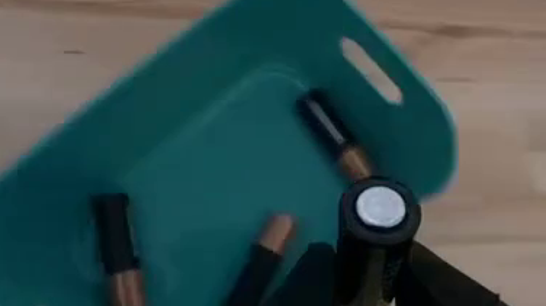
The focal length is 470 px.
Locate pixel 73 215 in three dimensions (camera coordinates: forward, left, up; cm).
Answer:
(18.7, 7.6, -2.4)

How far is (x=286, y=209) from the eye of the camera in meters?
0.215

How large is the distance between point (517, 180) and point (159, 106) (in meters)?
0.183

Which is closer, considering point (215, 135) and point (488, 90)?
point (215, 135)

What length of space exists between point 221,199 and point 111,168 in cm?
4.7

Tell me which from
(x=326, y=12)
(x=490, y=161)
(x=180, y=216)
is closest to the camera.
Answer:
(x=326, y=12)

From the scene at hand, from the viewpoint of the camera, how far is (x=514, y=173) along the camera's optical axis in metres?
0.238

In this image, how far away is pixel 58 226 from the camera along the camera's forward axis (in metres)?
0.179

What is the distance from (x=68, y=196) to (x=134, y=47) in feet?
0.262

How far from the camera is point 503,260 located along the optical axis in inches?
8.91

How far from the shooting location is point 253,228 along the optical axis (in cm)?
21.2

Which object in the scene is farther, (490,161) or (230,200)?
(490,161)

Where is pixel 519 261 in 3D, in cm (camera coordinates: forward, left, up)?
(22.7, -12.7, -5.6)

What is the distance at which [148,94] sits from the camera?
0.176m

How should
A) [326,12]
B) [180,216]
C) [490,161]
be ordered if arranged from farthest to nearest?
[490,161]
[180,216]
[326,12]

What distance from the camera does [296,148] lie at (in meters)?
0.222

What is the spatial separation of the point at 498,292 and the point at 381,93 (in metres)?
0.120

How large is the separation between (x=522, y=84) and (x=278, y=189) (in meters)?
0.150

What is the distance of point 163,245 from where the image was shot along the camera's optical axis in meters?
0.206

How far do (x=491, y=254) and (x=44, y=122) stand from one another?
219 mm

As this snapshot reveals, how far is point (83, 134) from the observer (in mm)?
163

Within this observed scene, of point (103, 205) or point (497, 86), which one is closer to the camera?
point (103, 205)

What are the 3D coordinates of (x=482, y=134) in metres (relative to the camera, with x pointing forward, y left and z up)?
(0.240, -0.111, 0.010)
